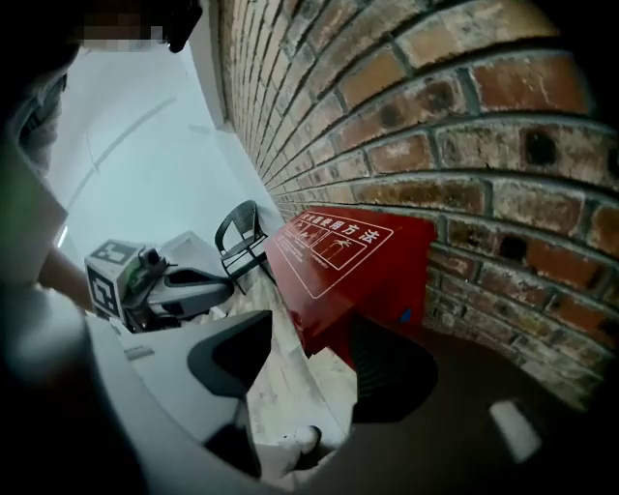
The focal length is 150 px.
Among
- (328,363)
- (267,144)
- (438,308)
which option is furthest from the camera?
(267,144)

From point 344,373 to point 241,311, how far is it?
92.7 cm

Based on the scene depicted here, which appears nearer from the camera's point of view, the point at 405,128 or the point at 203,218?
the point at 405,128

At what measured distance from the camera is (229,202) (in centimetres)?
131.0

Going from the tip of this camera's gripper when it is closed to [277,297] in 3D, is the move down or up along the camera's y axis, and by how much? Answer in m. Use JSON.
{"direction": "down", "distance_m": 0.351}

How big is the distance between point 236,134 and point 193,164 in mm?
507

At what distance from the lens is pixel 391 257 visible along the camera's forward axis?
0.140 metres

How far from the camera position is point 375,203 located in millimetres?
274

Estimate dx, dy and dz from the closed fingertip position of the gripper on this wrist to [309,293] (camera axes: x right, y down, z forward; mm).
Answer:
(5, 4, 54)

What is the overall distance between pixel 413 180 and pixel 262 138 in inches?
27.59

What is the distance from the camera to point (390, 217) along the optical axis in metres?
0.194

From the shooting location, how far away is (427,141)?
0.413ft

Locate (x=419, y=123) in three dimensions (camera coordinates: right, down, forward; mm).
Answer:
(130, -143, 120)

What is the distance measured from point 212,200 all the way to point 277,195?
2.435 ft

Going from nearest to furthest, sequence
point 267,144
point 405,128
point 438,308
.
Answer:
point 405,128
point 438,308
point 267,144

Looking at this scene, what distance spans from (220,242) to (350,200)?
1299mm

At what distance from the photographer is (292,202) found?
2.645 ft

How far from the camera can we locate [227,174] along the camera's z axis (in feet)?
4.029

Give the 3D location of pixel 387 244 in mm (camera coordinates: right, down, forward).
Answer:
(89, 2, 157)

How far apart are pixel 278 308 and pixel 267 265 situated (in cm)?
71.9

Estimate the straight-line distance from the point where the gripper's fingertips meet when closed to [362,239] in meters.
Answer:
0.125

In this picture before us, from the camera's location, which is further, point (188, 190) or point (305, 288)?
point (188, 190)

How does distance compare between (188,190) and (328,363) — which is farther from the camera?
(188,190)

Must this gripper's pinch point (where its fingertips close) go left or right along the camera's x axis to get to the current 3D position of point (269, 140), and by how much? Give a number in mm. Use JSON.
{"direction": "left", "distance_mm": 172}

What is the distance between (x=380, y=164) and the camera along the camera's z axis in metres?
0.210

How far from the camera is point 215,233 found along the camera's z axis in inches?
52.90

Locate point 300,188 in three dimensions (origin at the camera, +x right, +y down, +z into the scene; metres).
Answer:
(-0.041, -0.223, 0.573)
